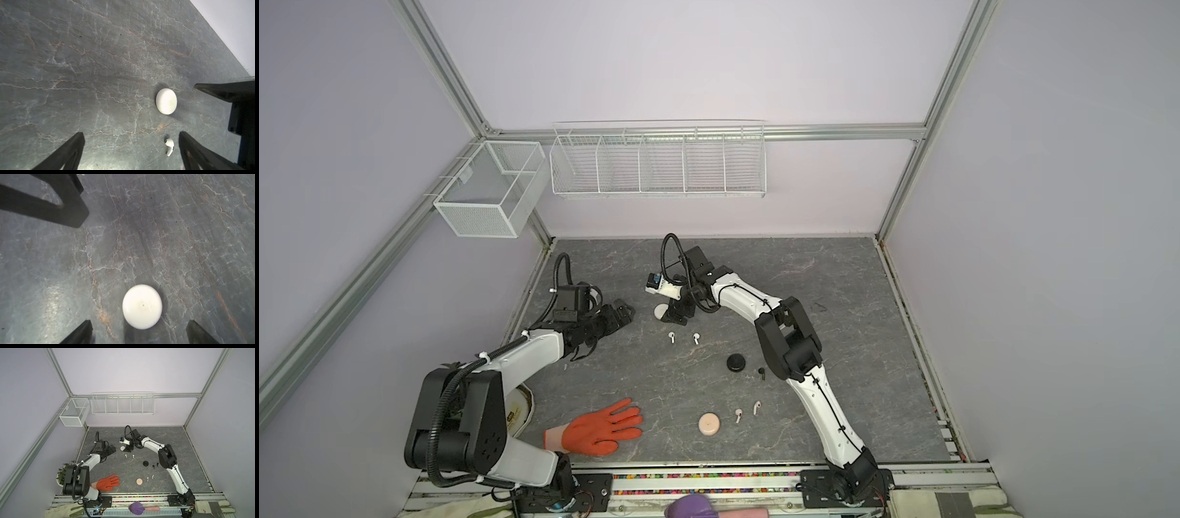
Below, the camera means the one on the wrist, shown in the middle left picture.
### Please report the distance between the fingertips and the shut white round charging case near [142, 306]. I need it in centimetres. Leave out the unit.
3.5

